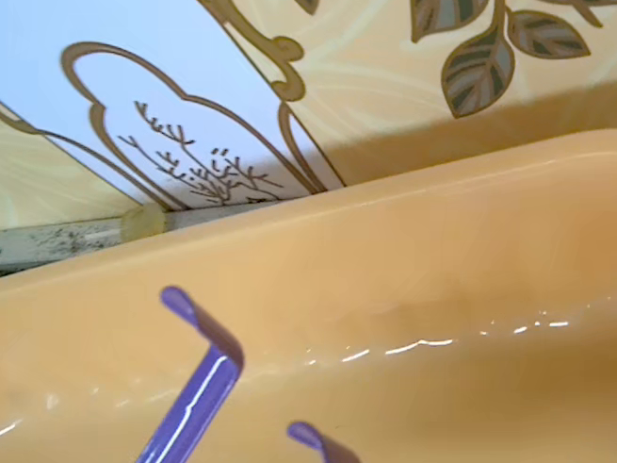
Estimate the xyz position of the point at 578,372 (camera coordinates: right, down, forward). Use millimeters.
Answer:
(88, 43, 191)

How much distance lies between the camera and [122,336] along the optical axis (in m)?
0.254

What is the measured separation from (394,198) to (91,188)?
0.218 m

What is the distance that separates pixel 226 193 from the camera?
1.091ft

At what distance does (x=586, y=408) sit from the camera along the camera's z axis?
0.186 meters

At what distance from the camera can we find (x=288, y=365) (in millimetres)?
246

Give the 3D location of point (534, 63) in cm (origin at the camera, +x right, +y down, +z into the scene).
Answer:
(7.9, -5.5, 21.1)

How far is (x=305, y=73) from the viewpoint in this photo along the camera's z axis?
24.5 cm

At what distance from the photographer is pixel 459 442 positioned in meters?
0.204

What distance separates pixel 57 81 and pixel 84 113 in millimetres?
18

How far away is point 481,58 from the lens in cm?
21.5

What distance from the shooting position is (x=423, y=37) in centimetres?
21.5

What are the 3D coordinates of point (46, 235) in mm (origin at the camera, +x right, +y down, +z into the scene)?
(-129, 3, 380)

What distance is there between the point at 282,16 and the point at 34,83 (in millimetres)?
119

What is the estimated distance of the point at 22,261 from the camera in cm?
37.9

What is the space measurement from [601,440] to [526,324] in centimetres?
4.3

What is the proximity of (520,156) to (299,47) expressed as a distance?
0.100m

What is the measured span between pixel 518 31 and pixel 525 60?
12 millimetres
